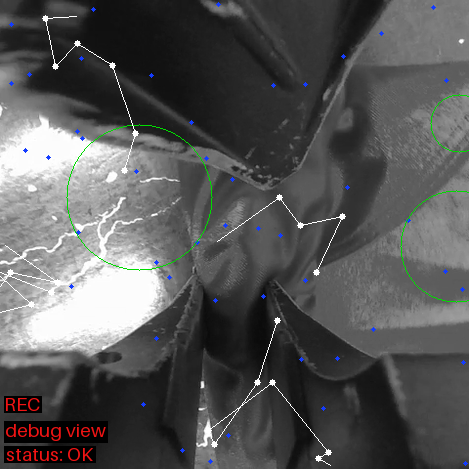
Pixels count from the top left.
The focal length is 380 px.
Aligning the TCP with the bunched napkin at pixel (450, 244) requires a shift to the right.
